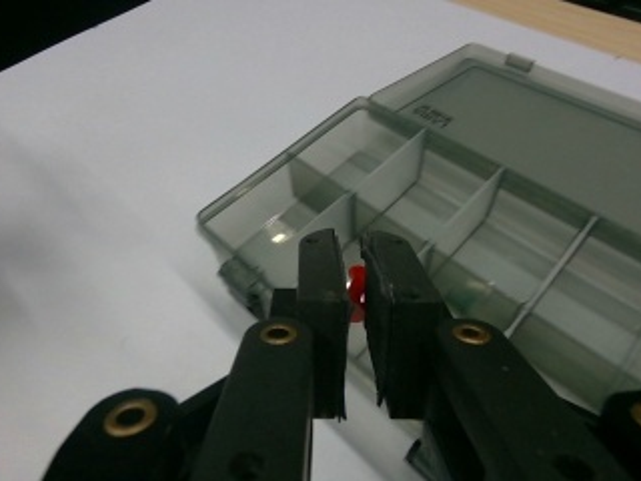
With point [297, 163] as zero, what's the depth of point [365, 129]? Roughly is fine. 4 cm
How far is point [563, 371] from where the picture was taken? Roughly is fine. 19 cm
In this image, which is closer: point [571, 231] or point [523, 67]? point [571, 231]
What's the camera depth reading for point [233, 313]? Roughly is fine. 23 cm
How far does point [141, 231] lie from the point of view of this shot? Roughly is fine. 27 cm
